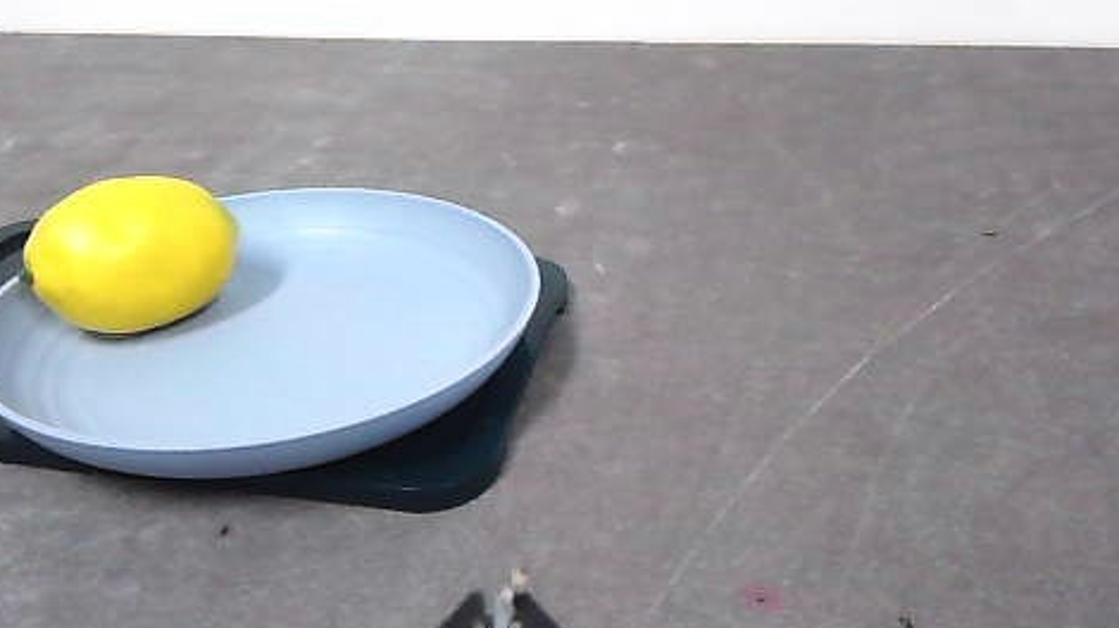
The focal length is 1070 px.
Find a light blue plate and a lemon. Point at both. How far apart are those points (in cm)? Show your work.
Light blue plate: at (370, 308), depth ≈ 41.8 cm
Lemon: at (127, 255), depth ≈ 37.8 cm
Difference in the image plane ≈ 8.2 cm
Depth difference = 41.8 − 37.8 = 4.0 cm
Distance = √(difference in the image plane² + depth difference²) = √(8.2² + 4.0²) = 9.1 cm
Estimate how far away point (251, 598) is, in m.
0.303
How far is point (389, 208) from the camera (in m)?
0.456
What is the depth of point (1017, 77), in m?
0.642
